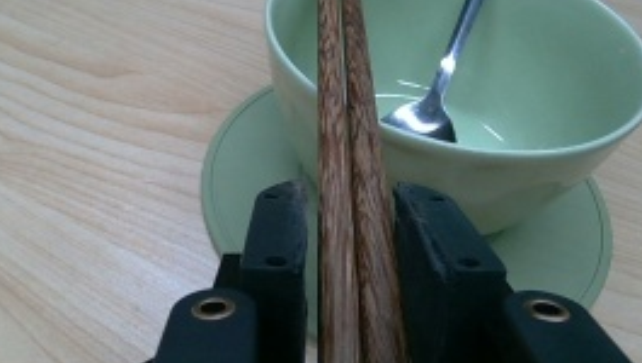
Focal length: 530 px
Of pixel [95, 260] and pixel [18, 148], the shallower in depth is pixel [95, 260].
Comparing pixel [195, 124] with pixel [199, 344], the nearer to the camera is pixel [199, 344].
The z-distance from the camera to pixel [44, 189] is 199 millimeters.
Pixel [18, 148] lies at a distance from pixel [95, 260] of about 71 millimeters.
